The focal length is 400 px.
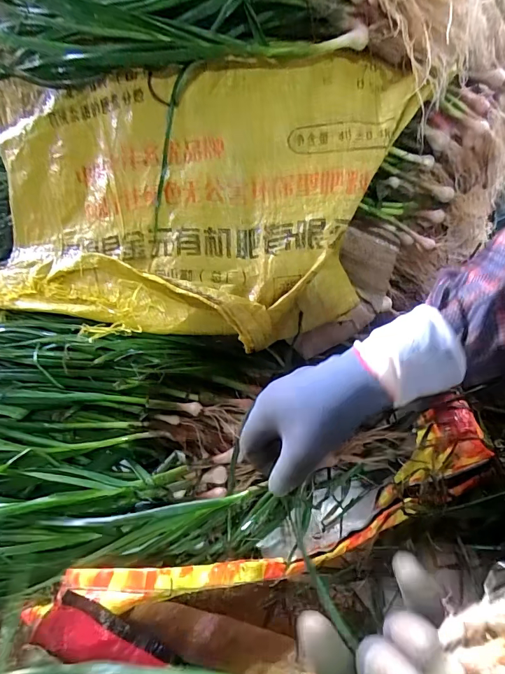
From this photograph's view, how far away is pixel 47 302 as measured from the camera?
45.7cm

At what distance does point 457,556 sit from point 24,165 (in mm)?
639

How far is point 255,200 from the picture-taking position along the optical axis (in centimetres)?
41.7

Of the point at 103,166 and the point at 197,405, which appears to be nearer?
the point at 197,405

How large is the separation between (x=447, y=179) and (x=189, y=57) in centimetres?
29.0

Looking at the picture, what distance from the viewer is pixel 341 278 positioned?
17.15 inches

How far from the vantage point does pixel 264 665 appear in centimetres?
35.7

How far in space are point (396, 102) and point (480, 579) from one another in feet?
1.484

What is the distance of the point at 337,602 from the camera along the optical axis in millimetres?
385

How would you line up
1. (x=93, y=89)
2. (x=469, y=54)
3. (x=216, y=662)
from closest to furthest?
(x=216, y=662), (x=469, y=54), (x=93, y=89)

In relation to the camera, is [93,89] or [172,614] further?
[93,89]

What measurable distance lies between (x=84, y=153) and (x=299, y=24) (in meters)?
0.265

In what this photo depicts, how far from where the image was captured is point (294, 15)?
0.414 meters

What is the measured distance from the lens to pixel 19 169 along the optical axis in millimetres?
510

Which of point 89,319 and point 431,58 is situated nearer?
point 431,58

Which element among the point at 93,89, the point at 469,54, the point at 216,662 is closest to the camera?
the point at 216,662

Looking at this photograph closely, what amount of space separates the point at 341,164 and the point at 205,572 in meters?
0.388

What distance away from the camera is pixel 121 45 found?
421mm

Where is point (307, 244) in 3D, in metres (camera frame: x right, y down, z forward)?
(0.054, -0.087, 0.396)

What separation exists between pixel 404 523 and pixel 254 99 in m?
0.454

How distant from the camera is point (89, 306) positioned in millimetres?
445

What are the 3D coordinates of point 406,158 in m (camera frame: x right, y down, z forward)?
(0.159, -0.182, 0.427)

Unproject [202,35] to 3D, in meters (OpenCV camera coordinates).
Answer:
(-0.046, -0.277, 0.400)
